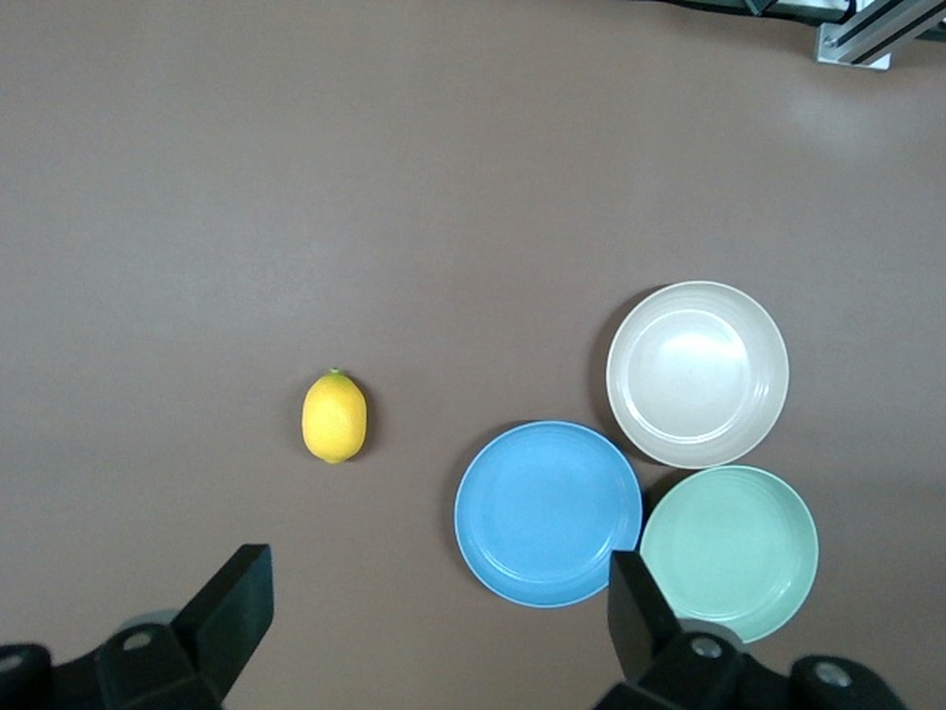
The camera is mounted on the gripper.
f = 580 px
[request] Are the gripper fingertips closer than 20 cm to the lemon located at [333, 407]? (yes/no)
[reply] no
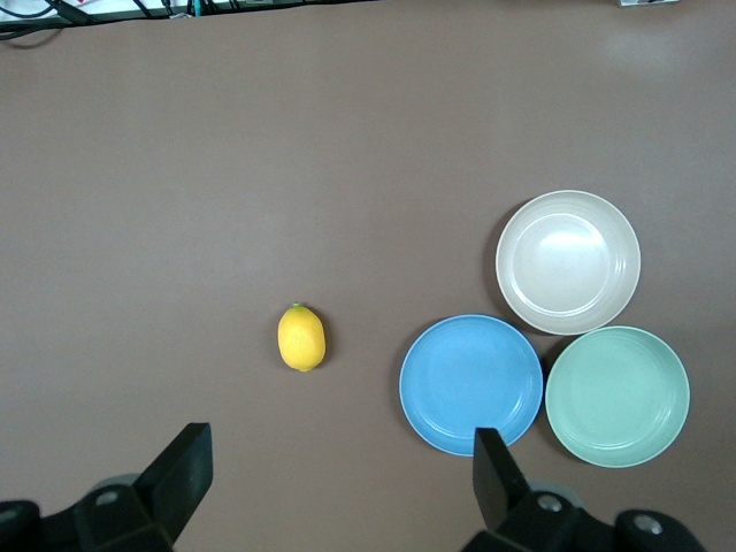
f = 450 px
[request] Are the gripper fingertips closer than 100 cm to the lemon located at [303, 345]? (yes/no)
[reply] yes
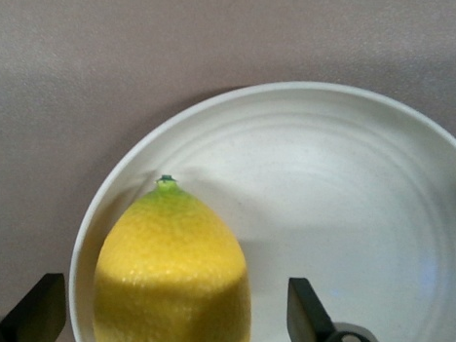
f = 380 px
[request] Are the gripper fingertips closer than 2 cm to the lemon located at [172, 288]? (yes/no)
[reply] no
